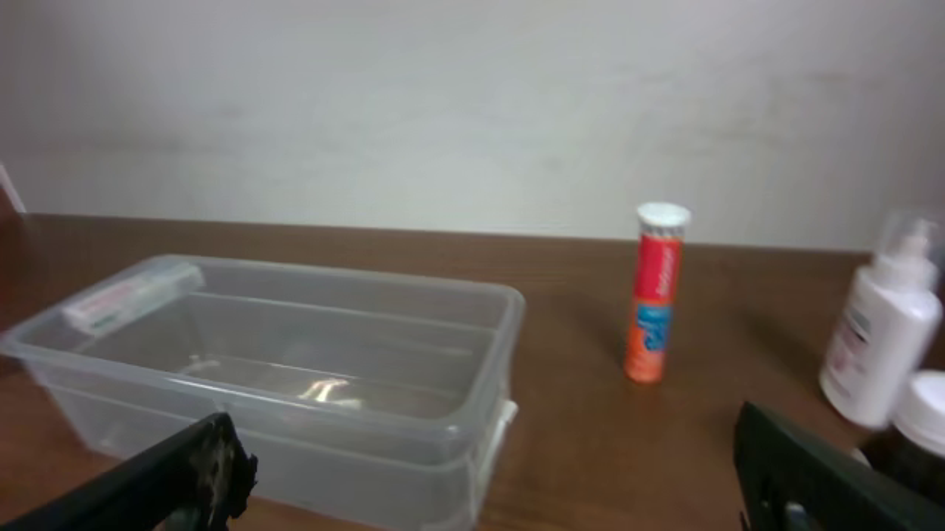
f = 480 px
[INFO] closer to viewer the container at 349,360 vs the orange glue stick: the orange glue stick
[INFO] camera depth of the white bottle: 28.2 centimetres
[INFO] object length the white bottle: 13.9 centimetres
